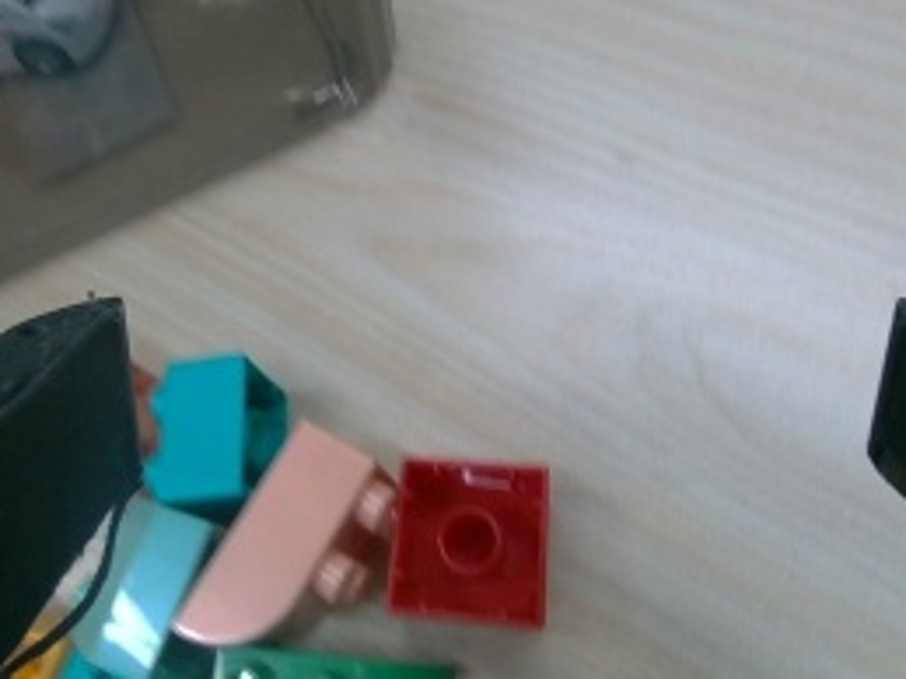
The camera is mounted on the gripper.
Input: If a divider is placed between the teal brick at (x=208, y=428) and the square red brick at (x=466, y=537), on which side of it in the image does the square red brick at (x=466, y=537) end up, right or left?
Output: right
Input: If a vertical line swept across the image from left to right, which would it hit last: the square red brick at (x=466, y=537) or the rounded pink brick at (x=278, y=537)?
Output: the square red brick
